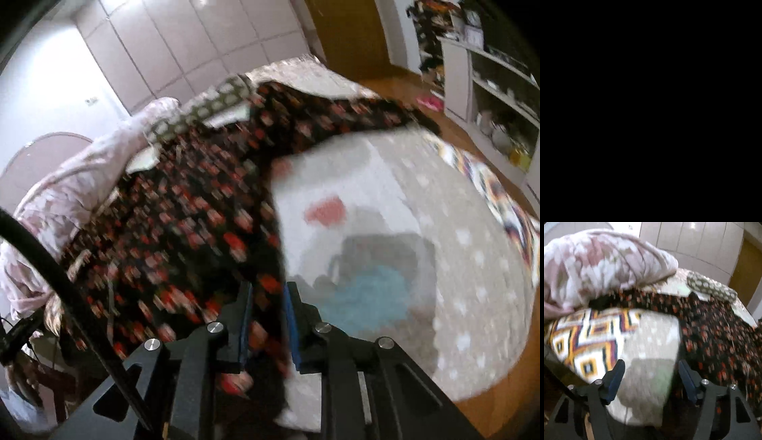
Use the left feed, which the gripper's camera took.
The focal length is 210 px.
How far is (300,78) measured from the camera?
25.80 inches

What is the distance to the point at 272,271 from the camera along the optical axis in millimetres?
205

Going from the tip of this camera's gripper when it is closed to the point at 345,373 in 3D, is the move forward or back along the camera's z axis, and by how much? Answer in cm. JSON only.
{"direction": "back", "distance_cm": 7.6}

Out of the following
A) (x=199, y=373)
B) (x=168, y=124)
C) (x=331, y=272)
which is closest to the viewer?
(x=199, y=373)

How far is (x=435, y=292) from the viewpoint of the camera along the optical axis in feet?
0.44

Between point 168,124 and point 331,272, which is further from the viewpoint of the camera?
point 168,124

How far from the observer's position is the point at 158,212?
352mm

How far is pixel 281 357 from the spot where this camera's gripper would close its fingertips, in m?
0.07

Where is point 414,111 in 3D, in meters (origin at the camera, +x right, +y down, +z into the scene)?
(0.264, -0.216, 0.252)

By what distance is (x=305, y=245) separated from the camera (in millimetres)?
213

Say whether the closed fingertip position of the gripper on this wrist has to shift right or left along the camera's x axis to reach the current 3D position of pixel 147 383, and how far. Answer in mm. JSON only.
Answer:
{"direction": "left", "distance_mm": 39}

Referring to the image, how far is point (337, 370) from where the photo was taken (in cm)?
5.5

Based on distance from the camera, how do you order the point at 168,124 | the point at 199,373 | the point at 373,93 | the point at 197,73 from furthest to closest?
the point at 197,73, the point at 168,124, the point at 373,93, the point at 199,373

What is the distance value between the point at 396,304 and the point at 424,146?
0.25 m

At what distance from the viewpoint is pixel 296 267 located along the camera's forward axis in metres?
0.20

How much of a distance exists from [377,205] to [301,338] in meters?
0.18

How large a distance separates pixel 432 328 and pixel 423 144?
0.27 m

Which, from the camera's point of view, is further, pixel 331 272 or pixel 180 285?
pixel 180 285

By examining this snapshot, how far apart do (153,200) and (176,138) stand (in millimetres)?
288

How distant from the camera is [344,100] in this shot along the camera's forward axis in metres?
0.34

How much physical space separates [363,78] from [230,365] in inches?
123.90

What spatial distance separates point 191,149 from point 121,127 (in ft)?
1.99

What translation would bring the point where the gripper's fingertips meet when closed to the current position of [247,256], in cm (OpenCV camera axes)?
(-2.2, -1.1, 9.4)

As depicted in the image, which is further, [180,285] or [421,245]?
[180,285]

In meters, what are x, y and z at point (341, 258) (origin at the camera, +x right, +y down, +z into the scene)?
(0.071, 0.024, 0.190)

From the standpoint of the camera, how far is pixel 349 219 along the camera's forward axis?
0.21 m

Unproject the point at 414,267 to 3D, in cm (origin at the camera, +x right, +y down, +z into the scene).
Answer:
(13.6, 3.1, 15.5)
